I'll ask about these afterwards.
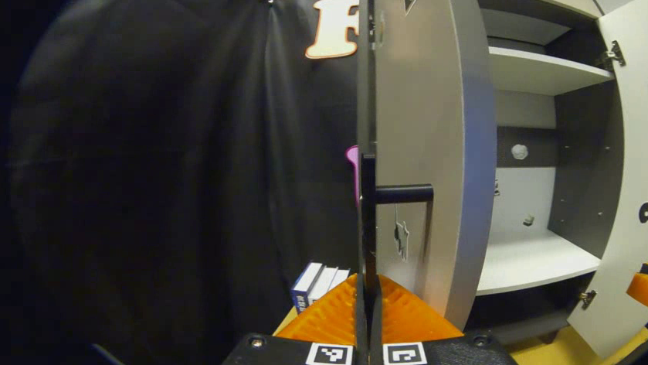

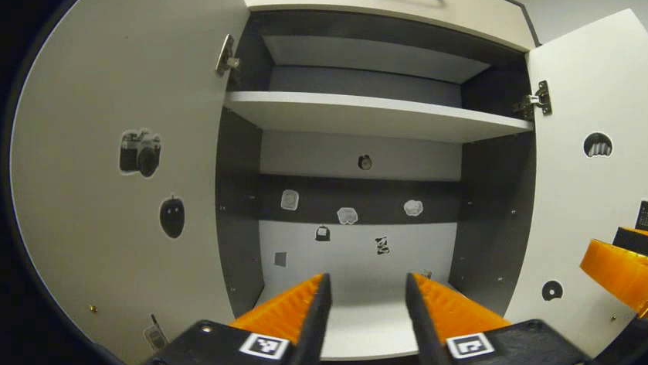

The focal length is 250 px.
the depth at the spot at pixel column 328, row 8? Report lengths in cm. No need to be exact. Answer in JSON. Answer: {"estimate_cm": 27}
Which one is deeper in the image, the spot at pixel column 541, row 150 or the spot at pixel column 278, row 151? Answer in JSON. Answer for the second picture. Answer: {"estimate": "spot at pixel column 278, row 151"}
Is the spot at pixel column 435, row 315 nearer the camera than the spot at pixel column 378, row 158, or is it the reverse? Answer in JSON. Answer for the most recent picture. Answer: {"estimate": "spot at pixel column 435, row 315"}
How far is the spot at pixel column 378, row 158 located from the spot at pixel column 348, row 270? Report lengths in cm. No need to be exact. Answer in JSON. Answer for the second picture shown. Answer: {"estimate_cm": 30}
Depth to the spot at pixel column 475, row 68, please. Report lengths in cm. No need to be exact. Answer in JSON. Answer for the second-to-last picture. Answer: {"estimate_cm": 7}
